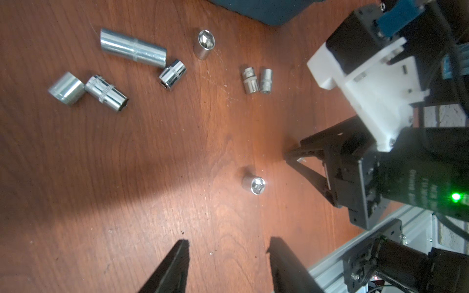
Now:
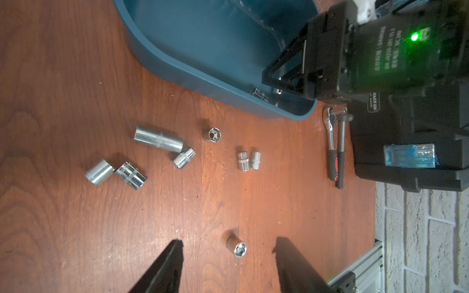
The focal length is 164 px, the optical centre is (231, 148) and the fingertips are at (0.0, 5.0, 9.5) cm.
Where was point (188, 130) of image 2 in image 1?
[174, 43]
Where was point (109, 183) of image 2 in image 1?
[85, 107]
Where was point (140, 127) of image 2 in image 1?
[105, 30]
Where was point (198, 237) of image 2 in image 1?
[207, 174]
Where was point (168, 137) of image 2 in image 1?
[146, 44]
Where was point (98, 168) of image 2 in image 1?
[63, 82]
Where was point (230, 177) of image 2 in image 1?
[236, 104]
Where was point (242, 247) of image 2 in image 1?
[260, 183]
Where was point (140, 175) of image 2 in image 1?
[117, 92]
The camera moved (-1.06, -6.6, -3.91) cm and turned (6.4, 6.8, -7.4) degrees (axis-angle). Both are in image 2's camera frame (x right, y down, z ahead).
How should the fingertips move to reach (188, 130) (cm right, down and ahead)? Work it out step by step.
Same point in image 1: (174, 43)
Lens distortion: small
With the camera's turn undone = (174, 43) rotated by (-6.4, -6.8, 7.4) degrees = (169, 56)
Disparity in y = 56 - 130 = -74 px
Pixels from centre = 56 - 148 = -92 px
Depth = (focal length · move down - pixels from centre · move ahead) / disparity = (164 · (-6.6) - (-92) · (-3.91)) / (-74) = (-1082.4 - 359.72) / (-74) = -1442.12 / (-74) = 19.5 cm
Right of the camera ≈ -5.2 cm
Down from the camera ≈ -2.0 cm
Offset = (right, down, depth) - fingertips = (-5.2, -2.0, 19.5) - (0.0, 5.0, 9.5) = (-5.2, -7.0, 10.0) cm
Would closing now pinch that exact spot? no
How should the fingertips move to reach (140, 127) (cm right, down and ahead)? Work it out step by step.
Same point in image 1: (105, 30)
Lens distortion: small
With the camera's turn undone = (105, 30) rotated by (-6.4, -6.8, 7.4) degrees = (99, 30)
Disparity in y = 30 - 127 = -97 px
Pixels from centre = 30 - 148 = -118 px
Depth = (focal length · move down - pixels from centre · move ahead) / disparity = (164 · (-6.6) - (-118) · (-3.91)) / (-97) = (-1082.4 - 461.38) / (-97) = -1543.78 / (-97) = 15.9 cm
Right of the camera = (x - centre x) · depth / focal length = (140 - 231) · 15.9 / 164 = -8.8 cm
Down from the camera = (y - centre y) · depth / focal length = (127 - 148) · 15.9 / 164 = -2.0 cm
Offset = (right, down, depth) - fingertips = (-8.8, -2.0, 15.9) - (0.0, 5.0, 9.5) = (-8.8, -7.0, 6.4) cm
Would closing now pinch that exact spot? no
